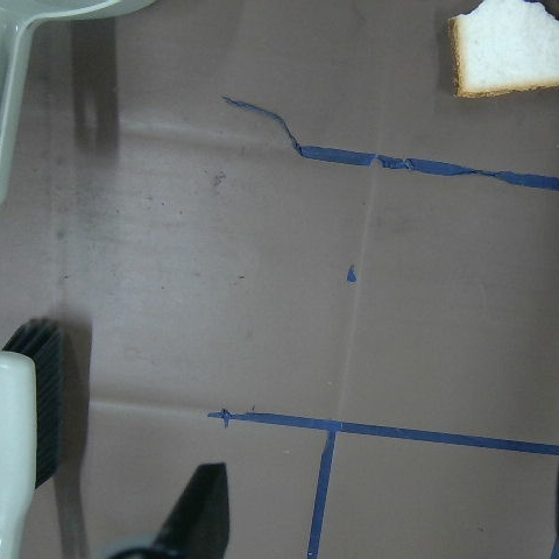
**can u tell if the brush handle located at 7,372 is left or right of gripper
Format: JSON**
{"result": "left"}

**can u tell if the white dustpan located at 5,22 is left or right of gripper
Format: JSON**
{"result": "left"}

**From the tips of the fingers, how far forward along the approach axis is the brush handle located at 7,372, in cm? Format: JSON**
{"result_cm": 24.8}

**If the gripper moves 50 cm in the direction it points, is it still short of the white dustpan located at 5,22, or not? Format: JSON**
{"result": false}

